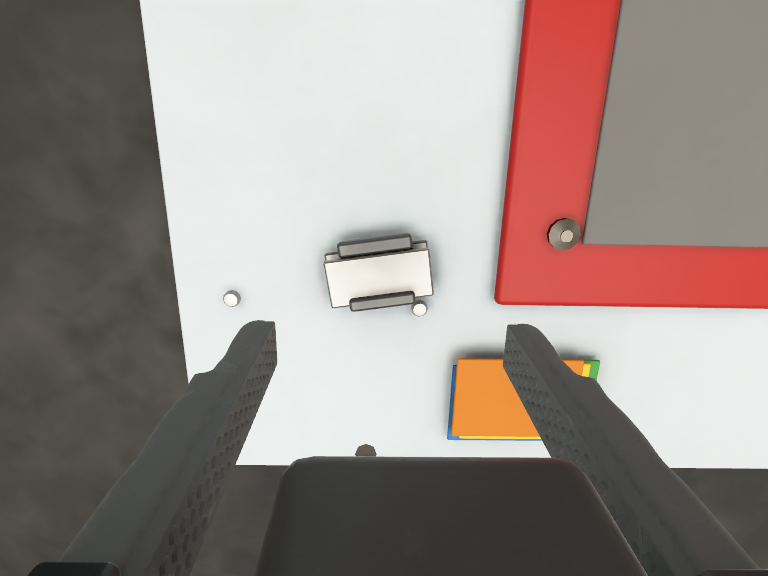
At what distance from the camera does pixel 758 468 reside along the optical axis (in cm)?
29.6

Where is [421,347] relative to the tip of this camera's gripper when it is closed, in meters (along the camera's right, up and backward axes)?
(0.018, -0.014, -0.097)

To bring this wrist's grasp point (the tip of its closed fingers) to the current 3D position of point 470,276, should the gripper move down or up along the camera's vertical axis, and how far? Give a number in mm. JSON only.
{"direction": "up", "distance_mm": 26}

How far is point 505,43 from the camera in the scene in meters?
0.21

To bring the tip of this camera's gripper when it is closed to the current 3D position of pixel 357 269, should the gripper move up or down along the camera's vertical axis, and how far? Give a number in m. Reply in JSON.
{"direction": "up", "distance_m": 0.029}

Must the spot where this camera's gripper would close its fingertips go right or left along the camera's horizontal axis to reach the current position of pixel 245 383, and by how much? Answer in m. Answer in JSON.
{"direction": "left", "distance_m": 0.040}

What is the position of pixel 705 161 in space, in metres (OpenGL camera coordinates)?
(0.153, 0.060, -0.223)

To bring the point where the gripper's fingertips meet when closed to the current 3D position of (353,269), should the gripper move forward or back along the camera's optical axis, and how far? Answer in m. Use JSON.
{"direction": "forward", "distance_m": 0.070}

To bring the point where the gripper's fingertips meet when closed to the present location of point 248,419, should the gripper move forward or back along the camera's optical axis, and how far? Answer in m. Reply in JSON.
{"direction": "back", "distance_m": 0.038}

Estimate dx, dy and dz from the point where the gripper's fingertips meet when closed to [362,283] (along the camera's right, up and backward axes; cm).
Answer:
(-1.4, 2.2, -7.2)

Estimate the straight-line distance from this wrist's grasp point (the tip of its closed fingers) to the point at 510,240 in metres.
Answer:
0.10

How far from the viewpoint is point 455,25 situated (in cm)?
21.2

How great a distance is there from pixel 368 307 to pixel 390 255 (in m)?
0.03

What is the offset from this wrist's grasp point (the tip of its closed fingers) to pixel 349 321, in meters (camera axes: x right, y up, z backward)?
(-0.022, 0.001, -0.091)

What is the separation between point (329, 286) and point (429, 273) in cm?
5.1

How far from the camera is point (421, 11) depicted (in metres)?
0.21

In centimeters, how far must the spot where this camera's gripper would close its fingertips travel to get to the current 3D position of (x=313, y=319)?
9.9

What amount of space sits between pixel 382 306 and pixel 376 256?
26 millimetres

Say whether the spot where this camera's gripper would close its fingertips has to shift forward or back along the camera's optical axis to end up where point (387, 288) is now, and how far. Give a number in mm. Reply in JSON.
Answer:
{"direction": "forward", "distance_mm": 74}

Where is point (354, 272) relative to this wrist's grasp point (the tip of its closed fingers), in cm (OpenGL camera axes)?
(-1.7, 2.8, -7.0)
